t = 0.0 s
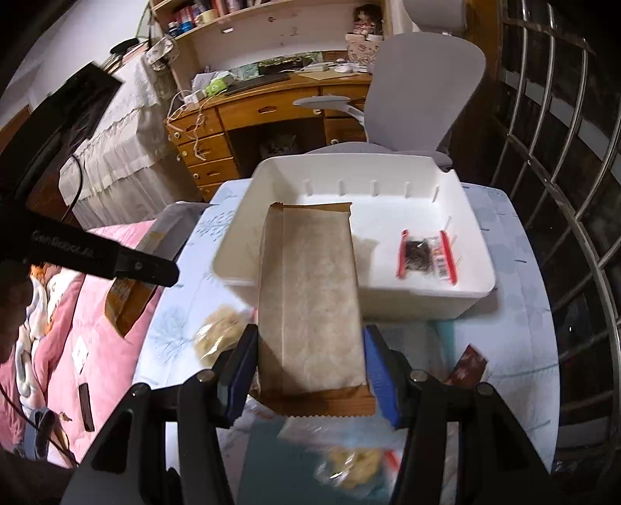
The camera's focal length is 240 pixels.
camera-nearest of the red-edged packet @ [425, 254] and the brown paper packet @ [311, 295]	brown paper packet
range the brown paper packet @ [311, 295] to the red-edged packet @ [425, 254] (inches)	9.9
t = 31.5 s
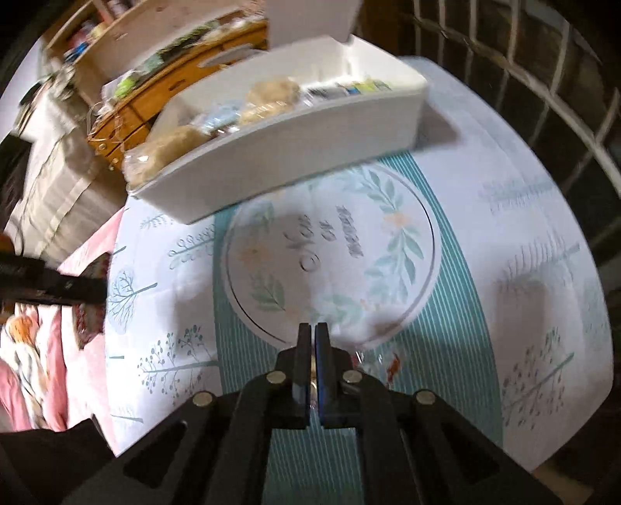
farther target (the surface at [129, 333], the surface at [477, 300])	surface at [129, 333]
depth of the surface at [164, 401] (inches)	7.1
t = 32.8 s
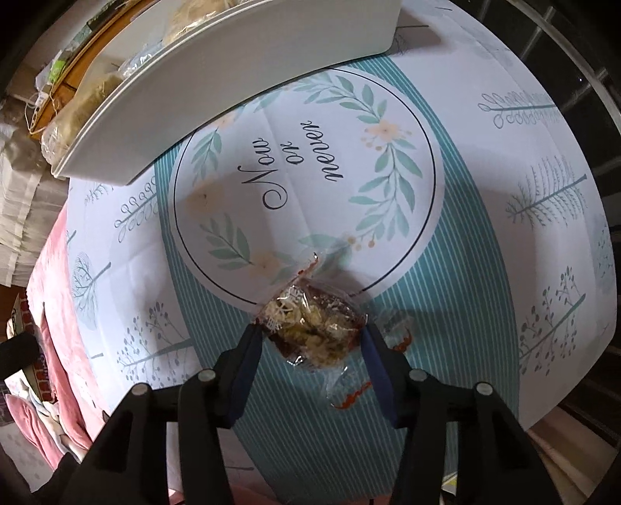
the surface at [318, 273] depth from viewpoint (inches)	5.5
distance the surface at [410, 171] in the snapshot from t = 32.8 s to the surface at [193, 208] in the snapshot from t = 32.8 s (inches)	5.9
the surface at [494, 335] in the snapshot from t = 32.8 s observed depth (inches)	4.7
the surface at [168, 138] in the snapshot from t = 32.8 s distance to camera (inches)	5.4
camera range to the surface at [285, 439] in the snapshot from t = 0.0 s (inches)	8.2
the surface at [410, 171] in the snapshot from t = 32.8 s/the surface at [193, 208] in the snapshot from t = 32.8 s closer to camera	surface at [410, 171] in the snapshot from t = 32.8 s
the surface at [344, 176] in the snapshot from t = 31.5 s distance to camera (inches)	8.8
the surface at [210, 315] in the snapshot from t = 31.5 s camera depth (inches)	8.0
